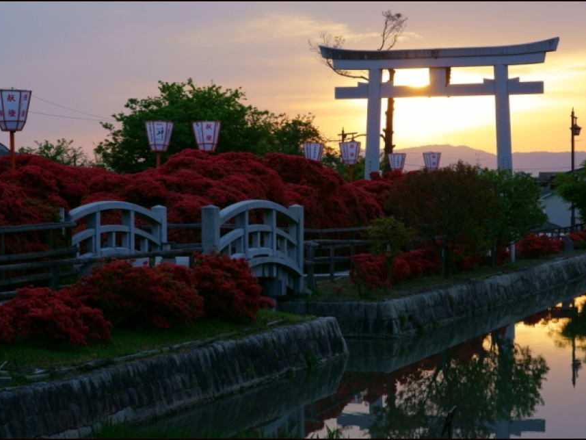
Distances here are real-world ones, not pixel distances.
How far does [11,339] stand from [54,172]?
10686 mm

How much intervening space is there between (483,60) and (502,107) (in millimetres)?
1794

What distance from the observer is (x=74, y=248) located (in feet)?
48.5

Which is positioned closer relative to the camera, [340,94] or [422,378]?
[422,378]

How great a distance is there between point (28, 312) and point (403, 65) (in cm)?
2371

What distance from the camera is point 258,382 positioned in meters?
14.8

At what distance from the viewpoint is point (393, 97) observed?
3554 centimetres

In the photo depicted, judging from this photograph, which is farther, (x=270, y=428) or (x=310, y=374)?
(x=310, y=374)

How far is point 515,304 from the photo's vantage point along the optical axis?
28.2 m

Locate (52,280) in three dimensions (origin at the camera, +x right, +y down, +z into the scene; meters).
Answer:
(-3.40, 0.85, 13.96)

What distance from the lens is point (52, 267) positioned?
13978mm

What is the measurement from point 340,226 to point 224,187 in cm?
533

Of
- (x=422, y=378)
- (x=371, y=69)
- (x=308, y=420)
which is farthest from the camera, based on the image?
(x=371, y=69)

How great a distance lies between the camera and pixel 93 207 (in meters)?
15.3

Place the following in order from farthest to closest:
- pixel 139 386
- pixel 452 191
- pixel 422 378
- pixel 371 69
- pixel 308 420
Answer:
pixel 371 69, pixel 452 191, pixel 422 378, pixel 308 420, pixel 139 386

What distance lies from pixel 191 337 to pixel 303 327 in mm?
2999

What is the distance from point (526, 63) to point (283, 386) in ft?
66.8

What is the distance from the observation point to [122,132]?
43.7 meters

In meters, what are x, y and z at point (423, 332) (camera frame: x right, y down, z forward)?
(2.88, 2.47, 21.72)

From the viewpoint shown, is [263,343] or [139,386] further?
[263,343]

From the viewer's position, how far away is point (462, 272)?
2820 cm

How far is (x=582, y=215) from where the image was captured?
46.1 metres

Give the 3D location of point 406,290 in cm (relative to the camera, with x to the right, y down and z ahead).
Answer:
(262, 163, 2280)
